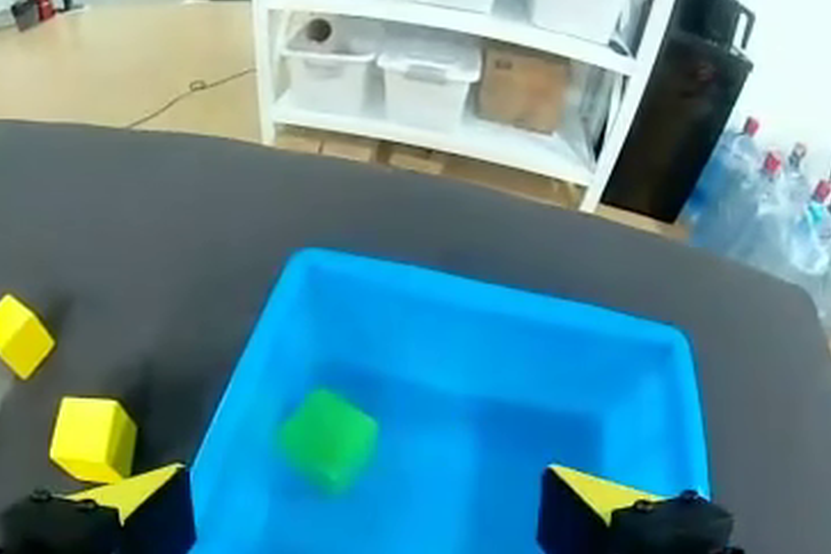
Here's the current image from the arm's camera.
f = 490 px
Which side of the yellow cube at pixel (14, 333), left or right in the camera view, faces away from the green cube at pixel (330, 436)?
left

If only the right half of the picture were blacked out, would the yellow cube at pixel (14, 333) be mostly blacked out too?
no

